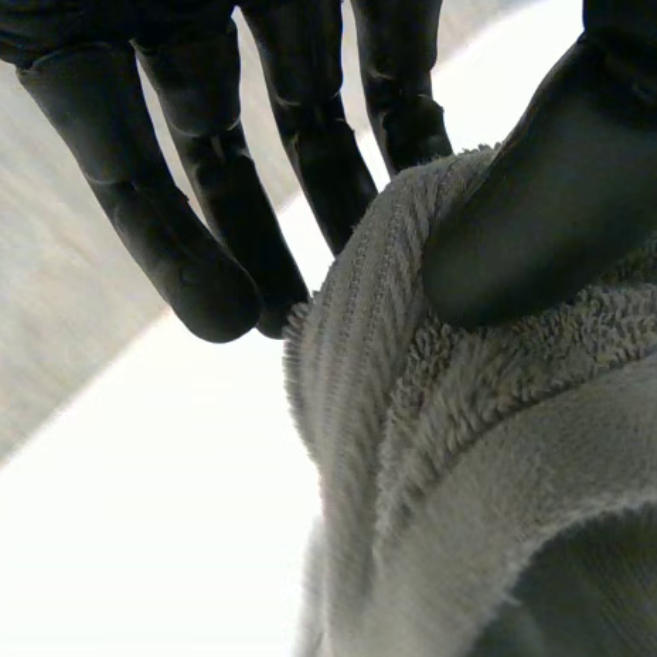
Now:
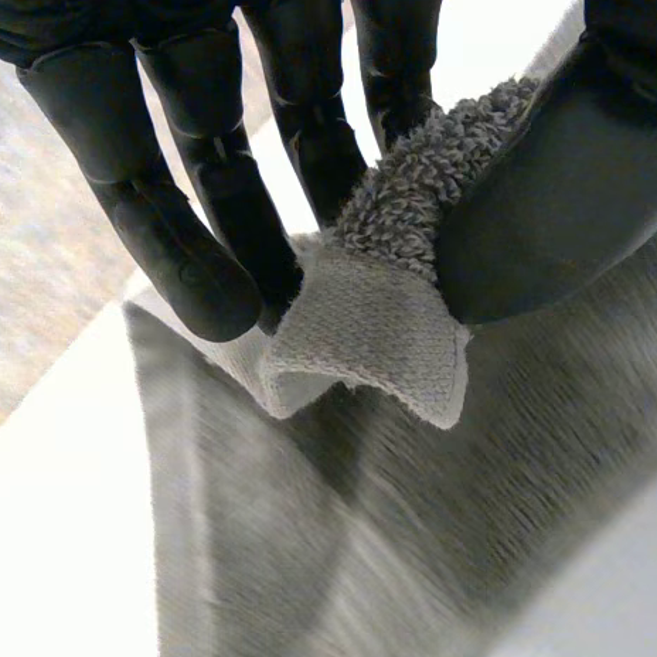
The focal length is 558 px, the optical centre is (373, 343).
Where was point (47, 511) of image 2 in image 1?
out of view
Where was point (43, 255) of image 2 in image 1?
out of view
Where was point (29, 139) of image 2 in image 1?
out of view
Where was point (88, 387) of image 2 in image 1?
out of view
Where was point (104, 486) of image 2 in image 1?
out of view
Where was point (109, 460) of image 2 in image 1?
out of view
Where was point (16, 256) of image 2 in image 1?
out of view
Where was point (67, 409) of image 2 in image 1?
out of view
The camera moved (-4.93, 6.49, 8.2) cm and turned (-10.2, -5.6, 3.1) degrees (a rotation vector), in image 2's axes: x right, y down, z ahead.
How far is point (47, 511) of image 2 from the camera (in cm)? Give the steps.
In image 1: out of view, so can't triangulate
Depth by eye: about 40.7 cm
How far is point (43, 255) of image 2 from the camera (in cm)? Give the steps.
In image 1: out of view, so can't triangulate
Depth by eye: about 56.7 cm
